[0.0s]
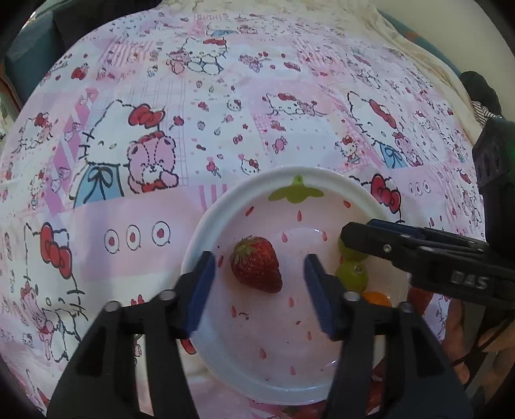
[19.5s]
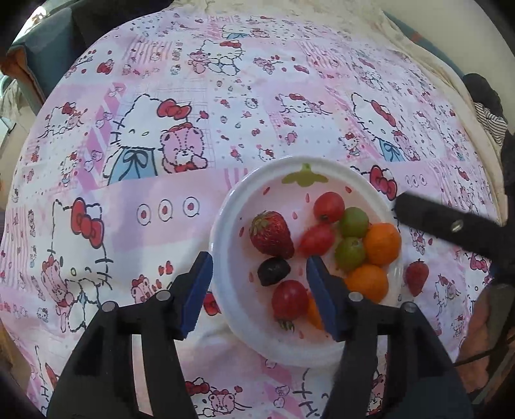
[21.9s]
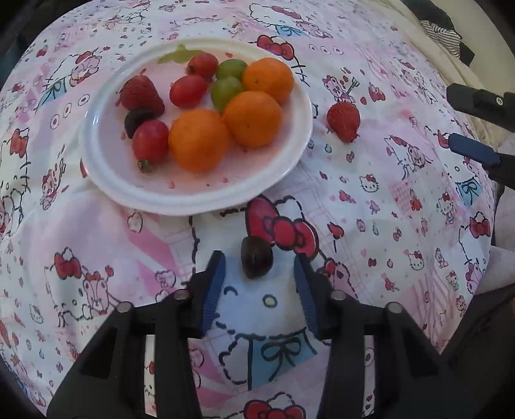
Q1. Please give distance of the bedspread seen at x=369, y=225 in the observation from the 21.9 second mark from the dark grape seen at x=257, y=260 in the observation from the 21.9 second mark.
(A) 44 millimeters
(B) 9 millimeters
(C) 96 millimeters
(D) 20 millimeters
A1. (C)

